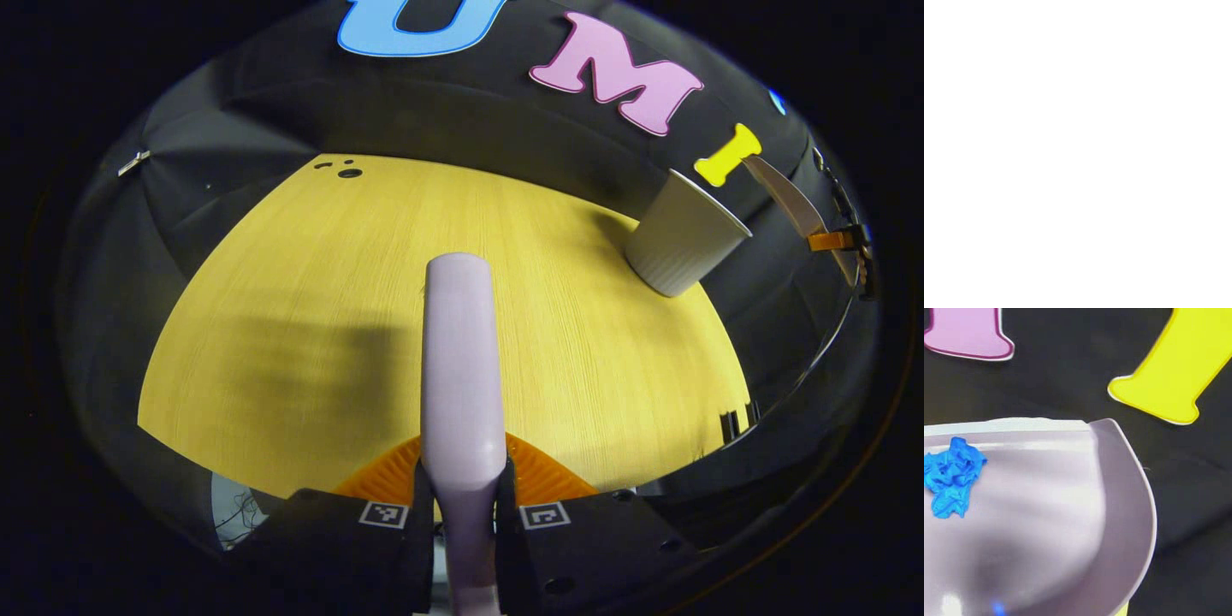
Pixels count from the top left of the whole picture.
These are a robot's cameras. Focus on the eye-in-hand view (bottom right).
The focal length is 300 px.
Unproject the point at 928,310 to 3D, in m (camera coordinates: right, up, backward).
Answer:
(-0.172, 0.256, -0.320)

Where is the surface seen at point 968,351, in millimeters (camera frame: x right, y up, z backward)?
(-142, 194, -384)

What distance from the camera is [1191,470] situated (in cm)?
51.7

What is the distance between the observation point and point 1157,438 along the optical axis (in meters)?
0.483

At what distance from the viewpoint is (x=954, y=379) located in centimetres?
43.1

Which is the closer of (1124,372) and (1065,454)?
(1065,454)

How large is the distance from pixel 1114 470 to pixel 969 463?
9.0 centimetres

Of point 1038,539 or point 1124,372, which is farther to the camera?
point 1124,372

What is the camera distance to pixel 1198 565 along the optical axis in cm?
63.2

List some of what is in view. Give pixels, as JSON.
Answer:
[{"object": "dustpan", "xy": [964, 547]}]

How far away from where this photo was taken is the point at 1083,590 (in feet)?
0.447

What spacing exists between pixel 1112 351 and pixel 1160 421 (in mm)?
146

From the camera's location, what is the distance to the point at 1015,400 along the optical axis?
1.532 ft

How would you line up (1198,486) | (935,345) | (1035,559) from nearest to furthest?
(1035,559), (935,345), (1198,486)

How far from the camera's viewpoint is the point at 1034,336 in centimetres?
36.2

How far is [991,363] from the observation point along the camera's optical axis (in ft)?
1.328

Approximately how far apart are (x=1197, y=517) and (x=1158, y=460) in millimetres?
200

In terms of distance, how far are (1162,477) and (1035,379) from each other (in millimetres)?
303
